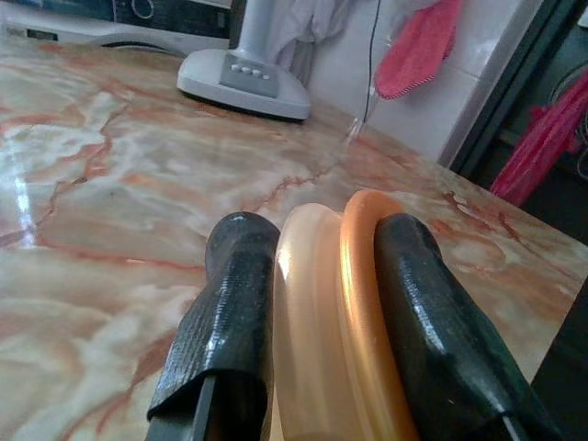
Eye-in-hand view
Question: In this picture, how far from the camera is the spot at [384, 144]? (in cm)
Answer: 71.3

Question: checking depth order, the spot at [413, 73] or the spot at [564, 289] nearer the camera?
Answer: spot at [564, 289]

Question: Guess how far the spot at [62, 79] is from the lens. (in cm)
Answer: 51.7

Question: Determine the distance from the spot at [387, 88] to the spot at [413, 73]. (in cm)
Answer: 6.3

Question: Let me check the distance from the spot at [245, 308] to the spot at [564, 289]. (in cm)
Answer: 50.2

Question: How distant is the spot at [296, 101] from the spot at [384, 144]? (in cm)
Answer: 19.2

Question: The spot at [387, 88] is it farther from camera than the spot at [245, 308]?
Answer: Yes

